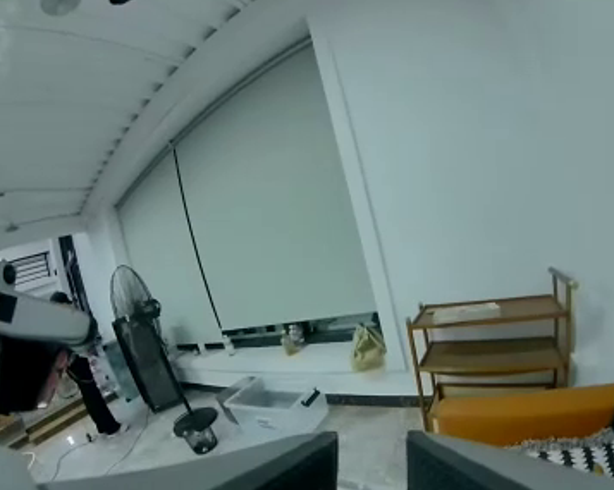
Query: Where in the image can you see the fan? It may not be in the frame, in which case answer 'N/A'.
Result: x=150, y=348
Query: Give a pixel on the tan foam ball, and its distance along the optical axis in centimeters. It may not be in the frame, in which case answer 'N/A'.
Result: N/A
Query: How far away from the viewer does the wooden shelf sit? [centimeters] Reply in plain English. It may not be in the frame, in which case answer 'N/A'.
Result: The distance between the lens and the wooden shelf is 96 cm.
